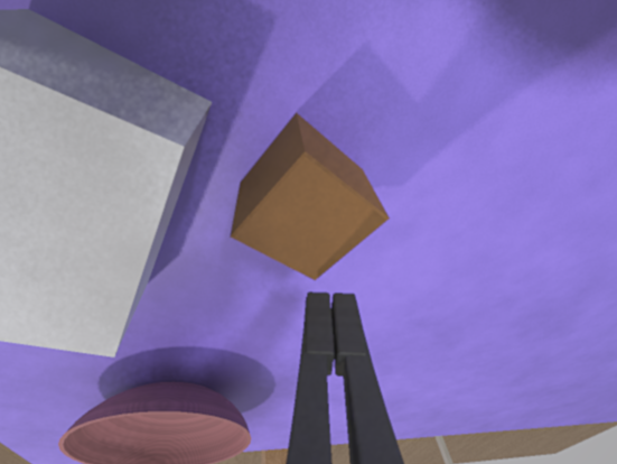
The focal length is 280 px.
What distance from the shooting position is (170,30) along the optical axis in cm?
9.2

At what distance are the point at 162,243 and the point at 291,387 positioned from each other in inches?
7.73

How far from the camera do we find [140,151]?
73mm

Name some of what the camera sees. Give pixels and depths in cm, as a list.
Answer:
- block (306,202): 9.2 cm
- bowl (158,432): 27.7 cm

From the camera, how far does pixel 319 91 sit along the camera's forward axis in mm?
108

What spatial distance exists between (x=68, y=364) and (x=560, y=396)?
54.0 centimetres

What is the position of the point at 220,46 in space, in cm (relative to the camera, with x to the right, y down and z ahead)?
(-3.1, -6.4, 9.6)

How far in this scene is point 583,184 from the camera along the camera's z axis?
0.15 metres

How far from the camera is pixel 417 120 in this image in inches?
4.69

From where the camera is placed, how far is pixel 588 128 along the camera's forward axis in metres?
0.13

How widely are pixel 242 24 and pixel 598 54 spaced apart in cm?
13.9

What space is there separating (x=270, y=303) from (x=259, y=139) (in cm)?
11.1

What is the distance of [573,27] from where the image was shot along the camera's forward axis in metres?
0.10

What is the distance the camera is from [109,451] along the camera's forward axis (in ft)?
0.83

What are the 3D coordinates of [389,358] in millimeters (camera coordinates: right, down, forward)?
(72, 112, 255)
